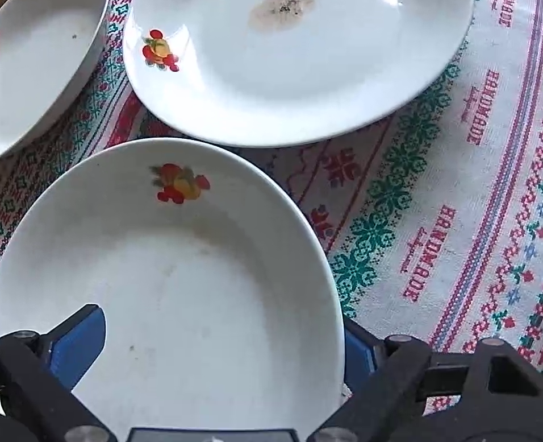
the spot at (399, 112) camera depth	7.2 inches
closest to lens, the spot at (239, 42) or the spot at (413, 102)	the spot at (413, 102)
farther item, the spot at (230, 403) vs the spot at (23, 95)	the spot at (23, 95)
